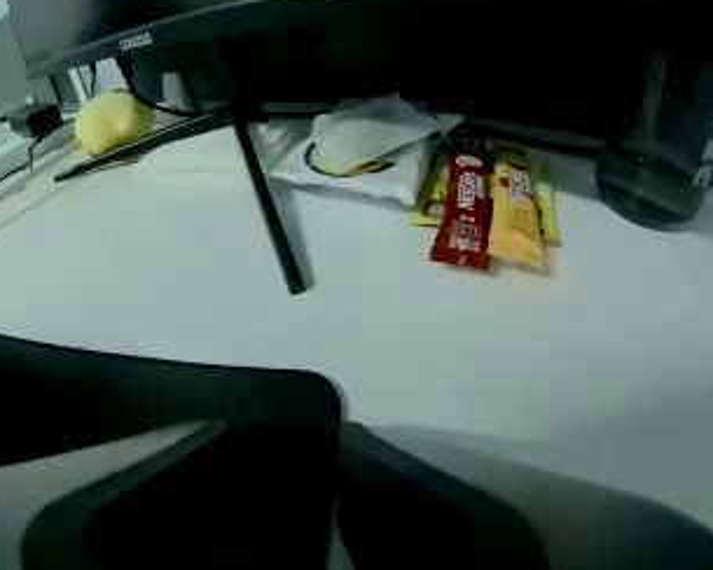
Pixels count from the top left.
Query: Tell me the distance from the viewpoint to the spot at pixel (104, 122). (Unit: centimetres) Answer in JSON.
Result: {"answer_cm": 25.8}
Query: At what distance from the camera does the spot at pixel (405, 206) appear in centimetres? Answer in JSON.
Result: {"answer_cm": 20.2}
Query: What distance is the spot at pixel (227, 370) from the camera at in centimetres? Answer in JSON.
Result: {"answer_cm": 12.9}
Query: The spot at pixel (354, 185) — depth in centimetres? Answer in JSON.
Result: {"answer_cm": 19.8}
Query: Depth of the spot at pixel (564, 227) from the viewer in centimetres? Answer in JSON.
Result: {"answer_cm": 18.6}
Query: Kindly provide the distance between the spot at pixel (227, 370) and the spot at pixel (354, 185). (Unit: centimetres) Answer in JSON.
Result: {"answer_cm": 12.4}
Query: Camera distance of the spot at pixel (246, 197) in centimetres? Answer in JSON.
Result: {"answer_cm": 21.7}
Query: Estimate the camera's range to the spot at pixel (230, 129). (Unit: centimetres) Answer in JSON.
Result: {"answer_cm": 27.9}
